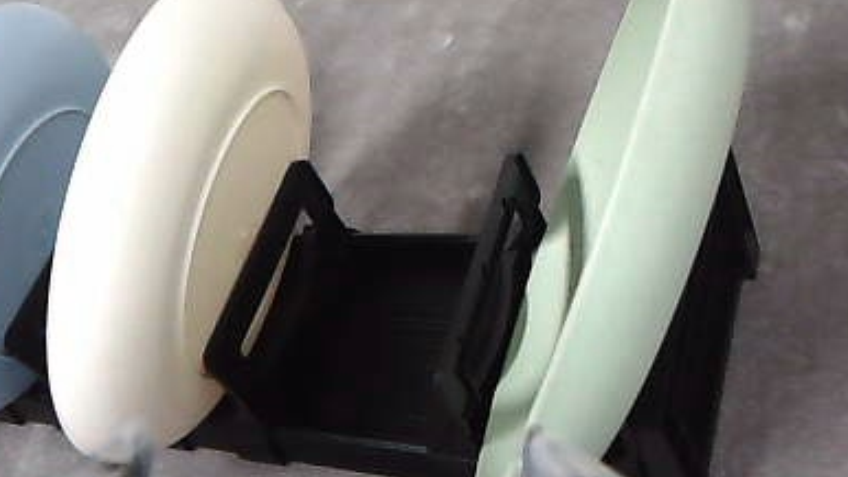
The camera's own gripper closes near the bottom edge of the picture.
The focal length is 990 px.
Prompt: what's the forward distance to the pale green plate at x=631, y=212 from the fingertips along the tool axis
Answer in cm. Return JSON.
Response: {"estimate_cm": 9.3}

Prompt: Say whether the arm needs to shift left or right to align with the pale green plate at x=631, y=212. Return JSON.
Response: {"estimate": "right"}

